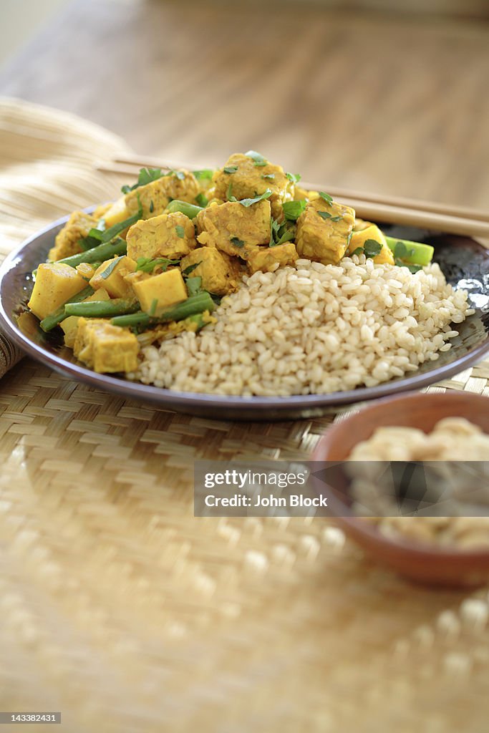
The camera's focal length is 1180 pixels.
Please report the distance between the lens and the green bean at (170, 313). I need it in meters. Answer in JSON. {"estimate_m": 0.564}
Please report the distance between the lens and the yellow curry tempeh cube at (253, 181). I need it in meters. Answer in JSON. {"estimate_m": 0.585}
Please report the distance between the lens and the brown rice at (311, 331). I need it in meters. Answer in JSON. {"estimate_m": 0.548}
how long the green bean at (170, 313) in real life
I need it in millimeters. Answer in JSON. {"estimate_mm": 49}
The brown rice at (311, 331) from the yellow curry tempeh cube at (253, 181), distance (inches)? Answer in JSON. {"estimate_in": 3.5}
